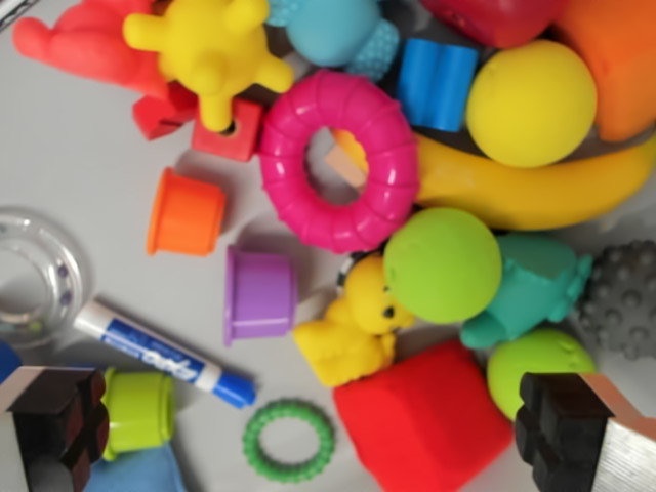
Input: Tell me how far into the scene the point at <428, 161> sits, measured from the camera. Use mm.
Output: Around 272 mm.
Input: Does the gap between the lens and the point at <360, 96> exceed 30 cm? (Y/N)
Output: N.
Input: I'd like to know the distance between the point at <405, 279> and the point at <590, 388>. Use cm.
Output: Around 15.7 cm.
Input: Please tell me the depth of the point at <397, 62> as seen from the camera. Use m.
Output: Around 0.286 m.
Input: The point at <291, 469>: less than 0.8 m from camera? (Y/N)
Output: Y.
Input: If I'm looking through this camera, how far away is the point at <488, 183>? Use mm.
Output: Around 275 mm.
